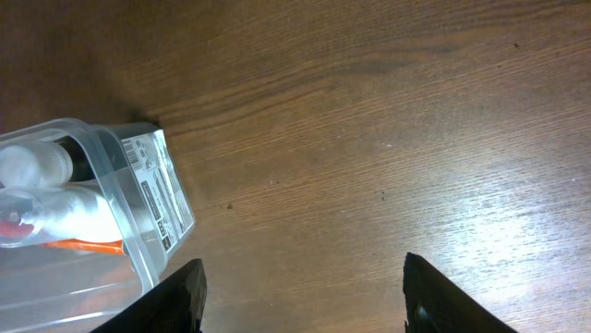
How far ahead of the fingertips is the container near [66, 287], measured along the gripper's pointing direction? Use m. 0.171 m.
Before grasping the container near [66, 287], what lateral and vertical alignment move is needed? Use m. 0.253 m left / 0.189 m down.
